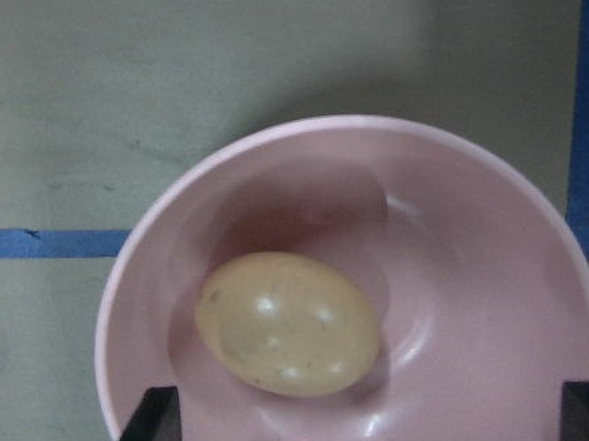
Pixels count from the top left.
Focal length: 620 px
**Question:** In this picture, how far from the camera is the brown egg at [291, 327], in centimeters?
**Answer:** 18.7

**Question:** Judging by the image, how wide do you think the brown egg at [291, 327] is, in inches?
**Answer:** 2.2

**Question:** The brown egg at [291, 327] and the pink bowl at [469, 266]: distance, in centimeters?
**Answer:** 6.1

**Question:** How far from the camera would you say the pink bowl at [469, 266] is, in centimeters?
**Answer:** 20.2

